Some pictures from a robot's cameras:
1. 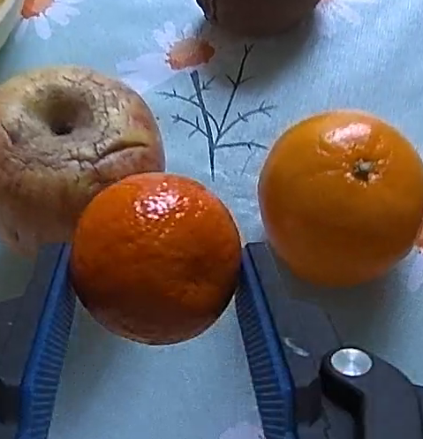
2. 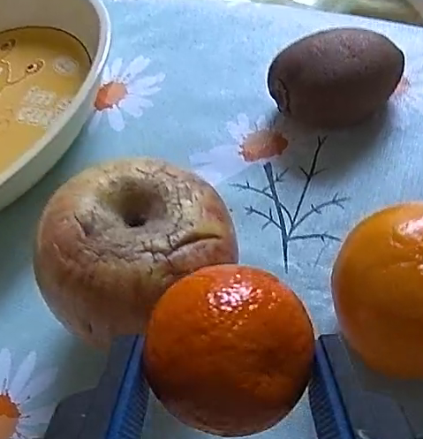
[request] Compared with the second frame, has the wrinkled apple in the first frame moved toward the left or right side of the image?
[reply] left
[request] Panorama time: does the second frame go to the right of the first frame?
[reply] no
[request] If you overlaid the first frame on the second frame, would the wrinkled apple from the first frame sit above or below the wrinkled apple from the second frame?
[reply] above
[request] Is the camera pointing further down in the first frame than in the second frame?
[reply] yes
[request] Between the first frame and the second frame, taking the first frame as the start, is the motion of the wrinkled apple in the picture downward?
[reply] yes
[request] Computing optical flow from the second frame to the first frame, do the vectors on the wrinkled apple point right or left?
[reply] left
